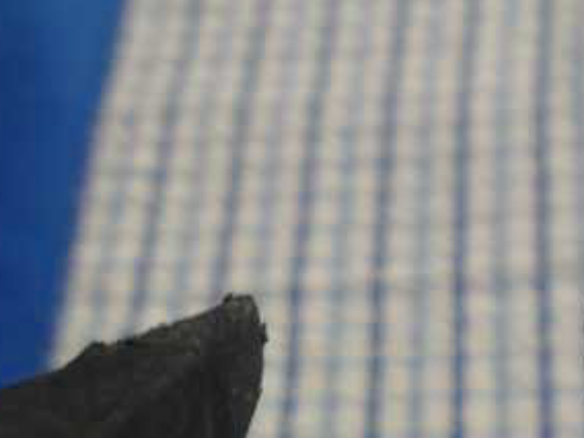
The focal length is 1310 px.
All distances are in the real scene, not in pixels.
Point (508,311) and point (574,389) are 3.6 cm apart.
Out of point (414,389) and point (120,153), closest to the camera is point (414,389).
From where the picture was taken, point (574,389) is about 38.6 cm away.
